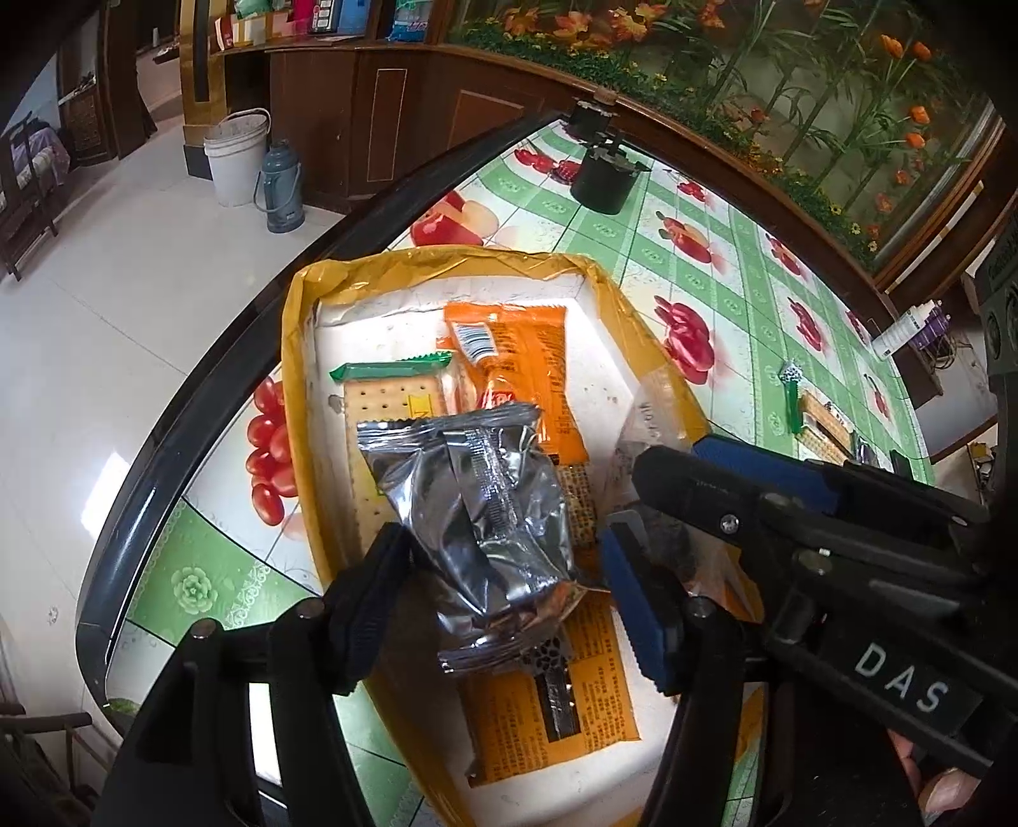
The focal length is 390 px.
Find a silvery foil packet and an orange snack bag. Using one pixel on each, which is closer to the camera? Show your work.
Silvery foil packet: at (471, 483), depth ≈ 11.9 cm
Orange snack bag: at (510, 345), depth ≈ 17.6 cm
Comparison: 11.9 < 17.6
Closer to the camera: silvery foil packet
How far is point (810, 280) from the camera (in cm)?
48.3
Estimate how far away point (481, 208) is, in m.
0.293
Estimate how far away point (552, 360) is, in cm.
18.3
